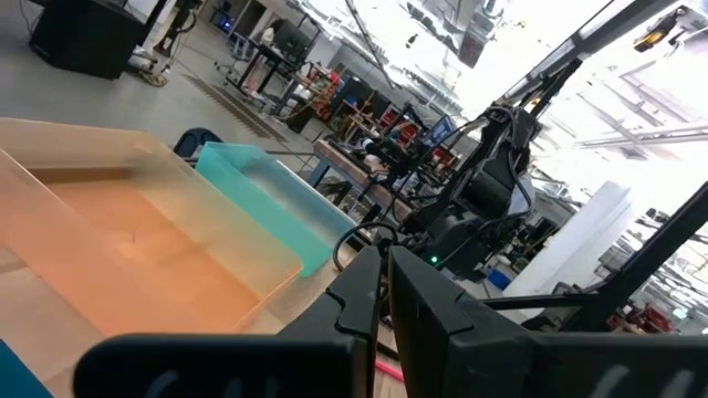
Now determine: point (x=25, y=289) or point (x=489, y=81), which is farther from the camera? Reply in plain English.
As for point (x=25, y=289) and point (x=489, y=81), the farther away is point (x=489, y=81).
What distance is point (x=262, y=82) from the camera at? Reply in plain English.
Point (x=262, y=82) appears at a camera distance of 480.4 cm.
What's the z-distance of point (x=511, y=82) from the camera? Reply in plain English.
The distance from the camera to point (x=511, y=82) is 440.5 cm.
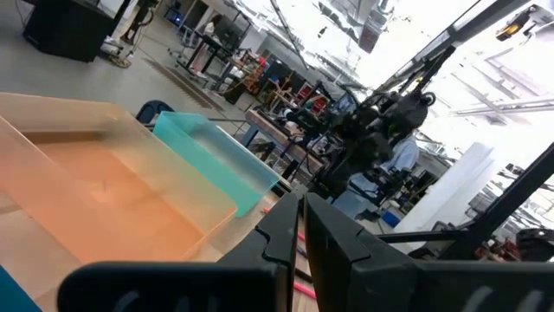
Now determine: point (x=265, y=188) or point (x=343, y=266), which is farther from the camera? Reply in plain English.
As for point (x=265, y=188) and point (x=343, y=266), the farther away is point (x=265, y=188).
What distance is point (x=28, y=29) from the camera at? Reply in plain English.
Point (x=28, y=29) appears at a camera distance of 261.2 cm.
What's the z-distance of point (x=256, y=44) from the camera? Reply in plain English.
The distance from the camera to point (x=256, y=44) is 478.4 cm.
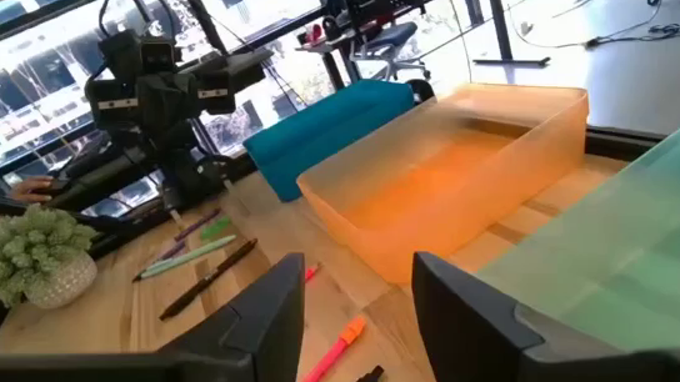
Now determine: point (x=541, y=64) or point (x=195, y=250), which is farther from the camera? Reply in plain English.
As for point (x=541, y=64) and point (x=195, y=250), the farther away is point (x=541, y=64).
What distance is point (x=426, y=274) from the camera at? Reply in plain English.
Point (x=426, y=274) appears at a camera distance of 9.5 cm.
What's the z-distance of point (x=569, y=145) from the camera? Reply in plain English.
The distance from the camera to point (x=569, y=145) is 38.4 cm.
